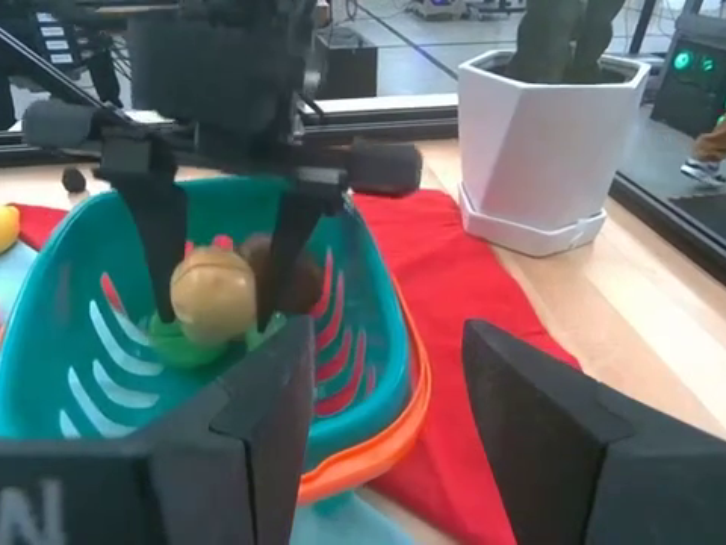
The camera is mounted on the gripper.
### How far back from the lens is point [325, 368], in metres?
That's 0.303 metres.

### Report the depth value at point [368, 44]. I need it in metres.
That's 2.492 metres.

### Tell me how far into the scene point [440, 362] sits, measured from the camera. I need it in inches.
Somewhere near 12.6 inches.

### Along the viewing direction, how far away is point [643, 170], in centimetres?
Roughly 275.5 centimetres from the viewpoint.

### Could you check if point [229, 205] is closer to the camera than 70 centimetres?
Yes

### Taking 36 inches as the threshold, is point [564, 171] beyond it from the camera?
No

